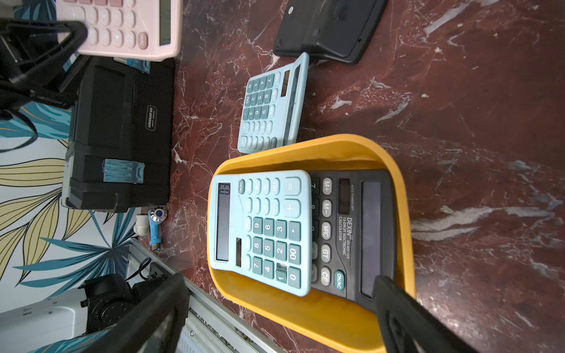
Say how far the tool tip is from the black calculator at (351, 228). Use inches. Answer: About 4.7 in
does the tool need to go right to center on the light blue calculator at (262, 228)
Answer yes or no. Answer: No
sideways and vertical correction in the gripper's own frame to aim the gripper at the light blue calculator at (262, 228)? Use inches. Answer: Left 0.7 in, then down 2.8 in
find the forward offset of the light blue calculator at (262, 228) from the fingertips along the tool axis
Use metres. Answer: About 0.119 m
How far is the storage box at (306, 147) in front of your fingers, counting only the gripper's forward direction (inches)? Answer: About 4.8 in
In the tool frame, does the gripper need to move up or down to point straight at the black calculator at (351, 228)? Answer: Down
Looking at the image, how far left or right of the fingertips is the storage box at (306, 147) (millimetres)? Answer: Right 26 mm
